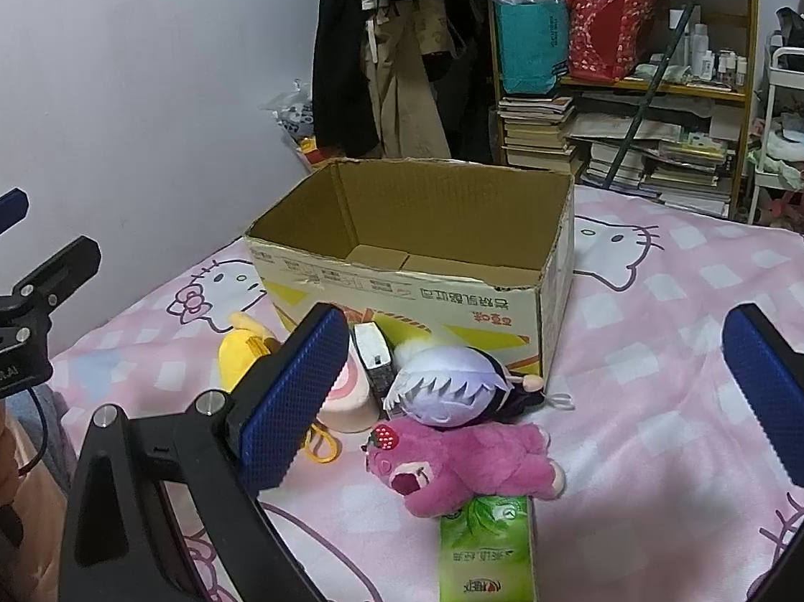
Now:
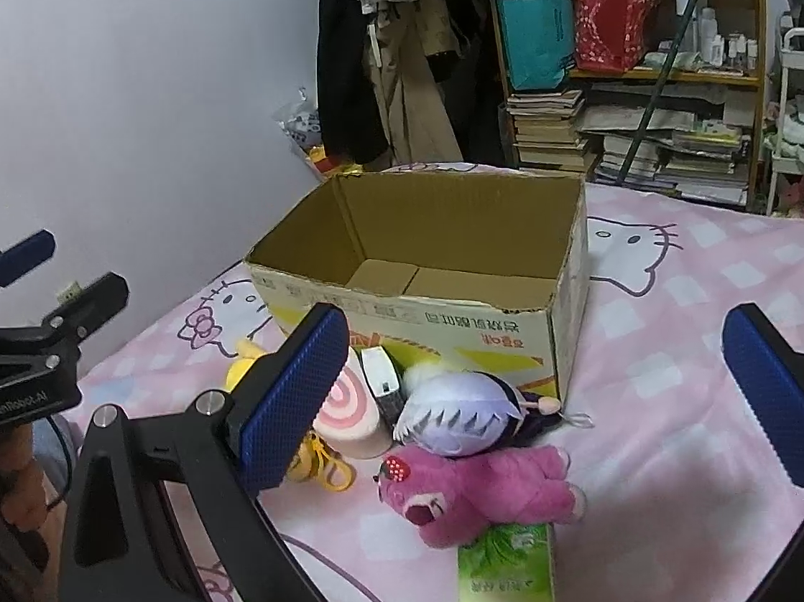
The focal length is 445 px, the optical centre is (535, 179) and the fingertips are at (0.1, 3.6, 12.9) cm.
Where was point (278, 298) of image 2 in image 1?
[275, 273]
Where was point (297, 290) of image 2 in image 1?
[296, 264]
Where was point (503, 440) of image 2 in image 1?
[488, 414]
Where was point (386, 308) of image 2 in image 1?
[382, 283]
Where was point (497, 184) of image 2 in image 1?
[490, 175]
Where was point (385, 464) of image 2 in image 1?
[374, 433]
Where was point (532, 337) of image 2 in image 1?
[520, 315]
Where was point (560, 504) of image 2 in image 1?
[540, 477]
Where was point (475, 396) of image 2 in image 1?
[465, 367]
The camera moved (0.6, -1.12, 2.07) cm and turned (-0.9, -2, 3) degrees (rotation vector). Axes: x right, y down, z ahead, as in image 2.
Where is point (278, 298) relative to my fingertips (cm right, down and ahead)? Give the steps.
Match in image 1: (275, 273)
Lens distortion: too large to triangulate
Estimated depth: about 29.0 cm
Right of the camera: about -19.7 cm
Down from the camera: about 9.2 cm
From the fingertips = (right, down, depth) - fingertips = (-19.7, 9.2, 29.0) - (0.1, 3.6, 12.9) = (-19.8, 5.6, 16.1) cm
Is that point where the fingertips would close? no
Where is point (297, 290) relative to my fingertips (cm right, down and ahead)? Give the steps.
Match in image 1: (296, 264)
Lens distortion: too large to triangulate
Estimated depth: about 27.3 cm
Right of the camera: about -16.7 cm
Down from the camera: about 7.8 cm
From the fingertips = (right, down, depth) - fingertips = (-16.7, 7.8, 27.3) - (0.1, 3.6, 12.9) = (-16.8, 4.2, 14.4) cm
Is that point where the fingertips would close? no
